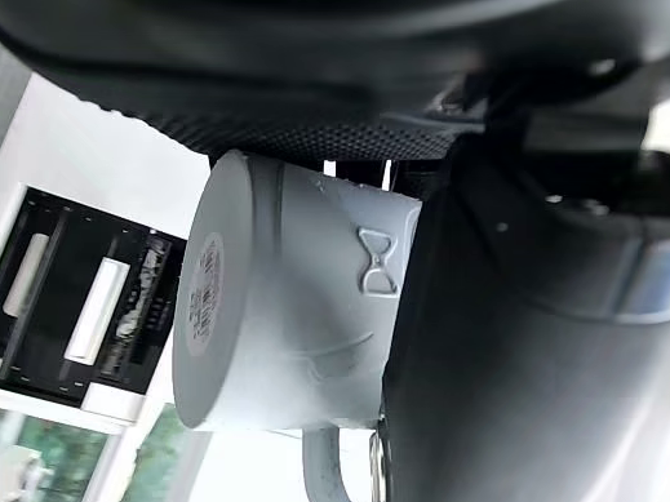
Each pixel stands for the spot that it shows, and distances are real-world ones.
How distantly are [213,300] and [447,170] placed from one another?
5.3cm

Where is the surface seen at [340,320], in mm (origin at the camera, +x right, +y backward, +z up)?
(1, -74, -13)

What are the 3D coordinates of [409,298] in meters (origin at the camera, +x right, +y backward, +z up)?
(0.012, -0.061, -0.008)

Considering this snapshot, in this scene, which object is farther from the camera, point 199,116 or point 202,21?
point 199,116

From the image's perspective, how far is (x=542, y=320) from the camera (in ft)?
0.153

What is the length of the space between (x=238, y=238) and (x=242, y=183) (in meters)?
0.011

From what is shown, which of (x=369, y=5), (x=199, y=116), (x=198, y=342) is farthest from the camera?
(x=198, y=342)

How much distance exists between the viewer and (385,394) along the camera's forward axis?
64 mm

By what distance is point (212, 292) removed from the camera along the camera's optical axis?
3.21 inches

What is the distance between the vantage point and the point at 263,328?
69 millimetres

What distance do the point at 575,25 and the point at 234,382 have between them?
7.1 centimetres

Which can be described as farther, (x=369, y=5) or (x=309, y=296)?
(x=309, y=296)

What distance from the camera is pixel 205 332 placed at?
0.270 feet

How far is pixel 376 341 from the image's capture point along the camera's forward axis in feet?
0.251

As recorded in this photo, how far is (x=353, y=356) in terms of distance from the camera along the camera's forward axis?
75mm

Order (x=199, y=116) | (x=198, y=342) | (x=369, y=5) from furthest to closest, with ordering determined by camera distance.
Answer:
(x=198, y=342), (x=199, y=116), (x=369, y=5)

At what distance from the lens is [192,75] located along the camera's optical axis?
4.9 cm

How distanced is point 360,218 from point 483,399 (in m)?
0.043

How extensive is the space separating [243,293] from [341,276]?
0.019 meters

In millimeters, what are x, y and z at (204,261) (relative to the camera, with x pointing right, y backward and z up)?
(-30, -89, -2)

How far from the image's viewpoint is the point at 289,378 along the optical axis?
0.073 meters

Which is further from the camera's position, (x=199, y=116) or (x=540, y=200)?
(x=199, y=116)
